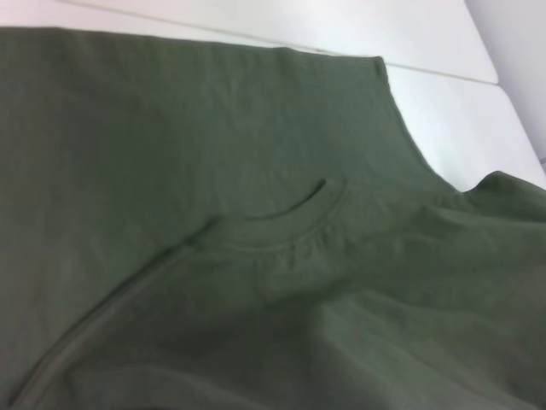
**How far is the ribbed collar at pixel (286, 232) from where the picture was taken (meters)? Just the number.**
0.41

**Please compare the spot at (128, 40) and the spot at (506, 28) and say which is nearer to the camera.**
spot at (128, 40)

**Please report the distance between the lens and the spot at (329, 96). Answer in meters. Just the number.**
0.53

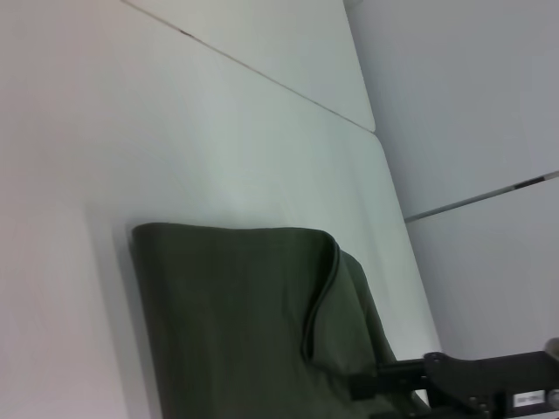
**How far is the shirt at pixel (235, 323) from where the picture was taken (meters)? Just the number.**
0.36

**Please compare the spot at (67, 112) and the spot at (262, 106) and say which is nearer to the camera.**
spot at (67, 112)

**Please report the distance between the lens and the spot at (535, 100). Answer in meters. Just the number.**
0.71

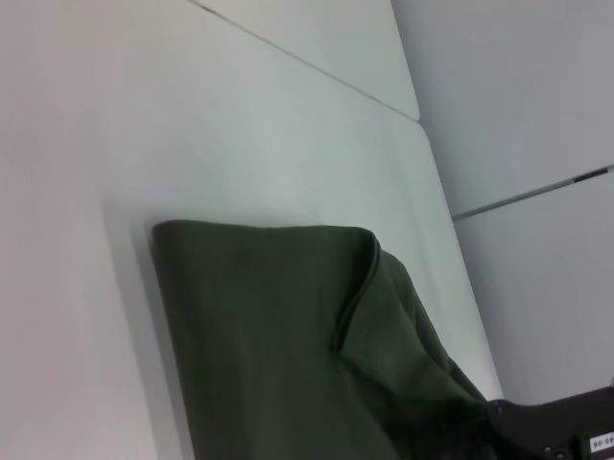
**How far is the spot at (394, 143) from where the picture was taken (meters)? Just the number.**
0.70

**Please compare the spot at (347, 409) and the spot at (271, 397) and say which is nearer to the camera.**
spot at (271, 397)

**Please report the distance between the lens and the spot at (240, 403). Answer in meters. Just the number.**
0.32

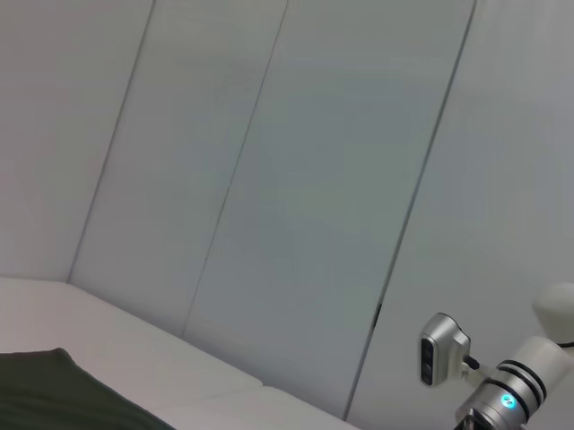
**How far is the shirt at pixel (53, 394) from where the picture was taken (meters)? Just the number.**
0.63

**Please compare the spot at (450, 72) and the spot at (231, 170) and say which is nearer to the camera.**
spot at (450, 72)

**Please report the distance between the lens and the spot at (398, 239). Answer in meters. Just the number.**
0.90

